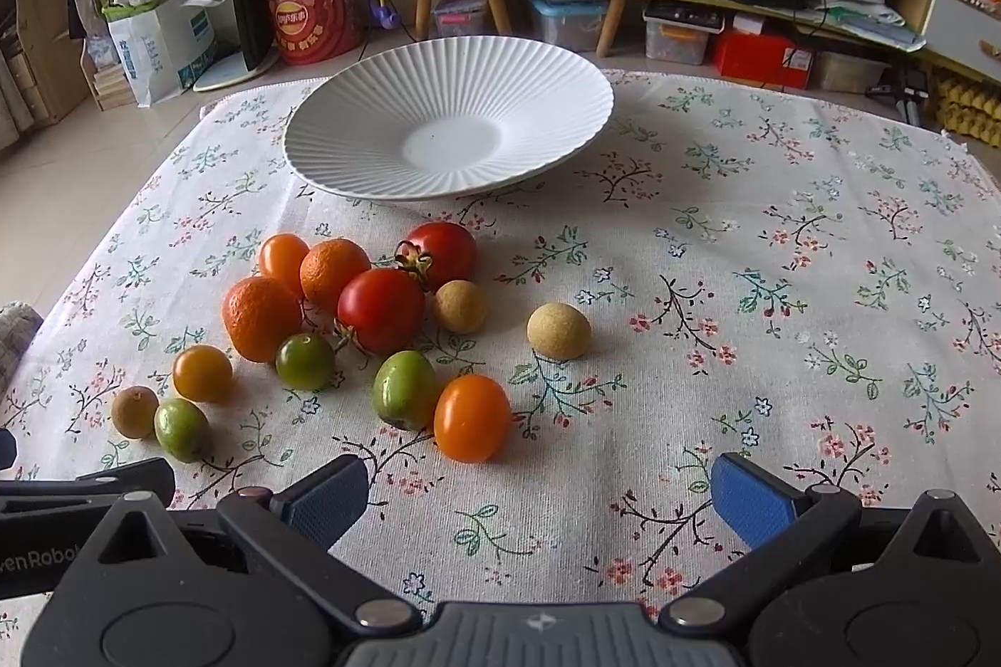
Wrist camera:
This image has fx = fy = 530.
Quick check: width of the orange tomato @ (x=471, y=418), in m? 0.030
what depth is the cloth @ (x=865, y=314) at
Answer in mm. 251
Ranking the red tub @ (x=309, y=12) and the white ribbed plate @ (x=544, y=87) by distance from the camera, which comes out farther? red tub
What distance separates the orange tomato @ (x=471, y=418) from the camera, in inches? 7.7
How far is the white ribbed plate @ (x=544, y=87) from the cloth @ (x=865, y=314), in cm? 25.3
